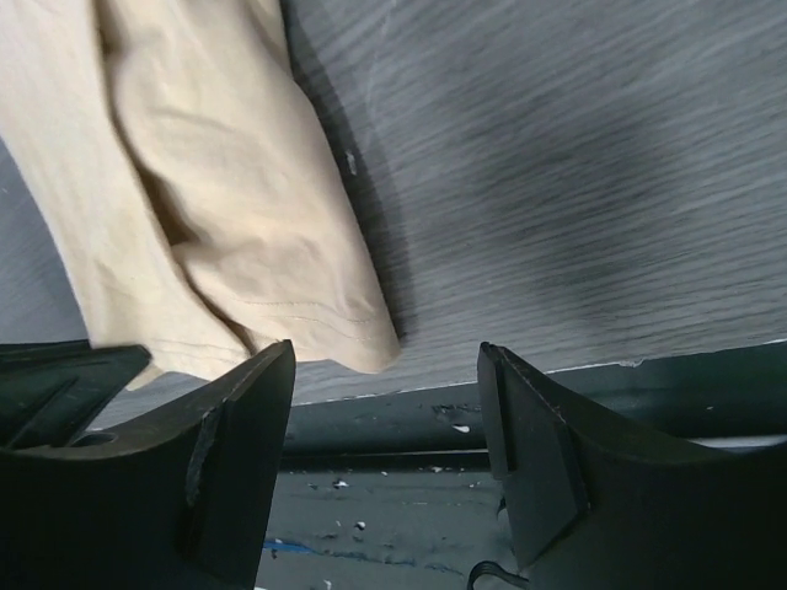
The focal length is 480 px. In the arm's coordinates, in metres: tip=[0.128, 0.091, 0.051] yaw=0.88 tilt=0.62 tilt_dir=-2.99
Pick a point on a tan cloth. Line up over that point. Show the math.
Tan cloth: pixel (162, 134)
Where the gripper would land: (437, 300)
Error right in the picture ≈ -0.116 m
Error up in the picture ≈ 0.053 m
Picture right, in the arm's axes = (cos(yaw), sin(yaw)) = (cos(0.88), sin(0.88)) = (0.637, 0.771)
Picture up, in the arm's axes = (-sin(yaw), cos(yaw)) = (-0.771, 0.637)
Move = error right × picture right + error up × picture up = -0.116 × (0.637, 0.771) + 0.053 × (-0.771, 0.637) = (-0.115, -0.056) m
Goal = tip + move = (0.128, 0.091) + (-0.115, -0.056) = (0.013, 0.035) m
Length of the move = √((-0.115)² + (-0.056)²) = 0.128 m
Already lined up (within 0.02 m)? 0.128 ≥ 0.02, so no
